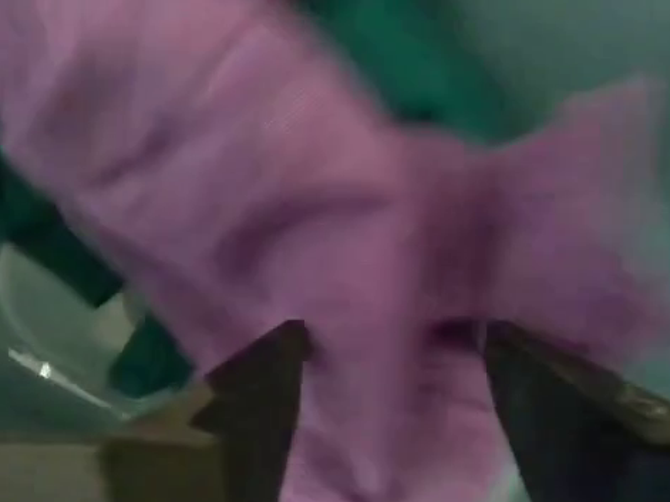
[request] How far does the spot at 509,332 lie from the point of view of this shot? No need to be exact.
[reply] 4 inches
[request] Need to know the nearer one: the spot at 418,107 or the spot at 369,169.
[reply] the spot at 369,169
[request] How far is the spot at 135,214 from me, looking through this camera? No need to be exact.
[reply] 6 inches
